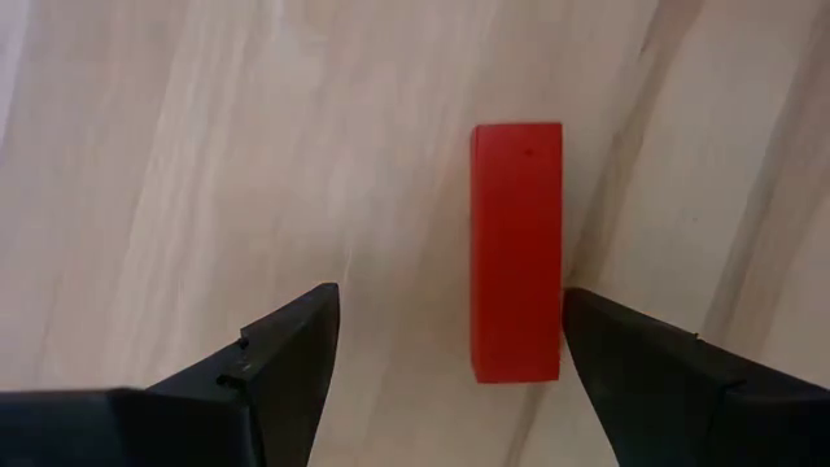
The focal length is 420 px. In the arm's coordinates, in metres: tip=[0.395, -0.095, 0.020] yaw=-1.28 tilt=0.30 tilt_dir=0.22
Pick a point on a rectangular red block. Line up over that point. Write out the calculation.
Rectangular red block: pixel (516, 149)
Spot straight below the gripper: (447, 290)
Offset right in the image ≈ 0.018 m
Offset up in the image ≈ 0.043 m
Image right, in the arm's axes = (cos(yaw), sin(yaw)) = (cos(-1.28), sin(-1.28)) = (0.287, -0.958)
Image up, in the arm's axes = (-sin(yaw), cos(yaw)) = (0.958, 0.287)
Move = offset right × image right + offset up × image up = 0.018 × (0.287, -0.958) + 0.043 × (0.958, 0.287) = (0.046, -0.005) m
Target = tip + move = (0.395, -0.095) + (0.046, -0.005) = (0.441, -0.100) m
Distance to move = √(0.046² + (-0.005)²) = 0.046 m
Lined up to begin with (within 0.02 m)? 0.046 ≥ 0.02, so no
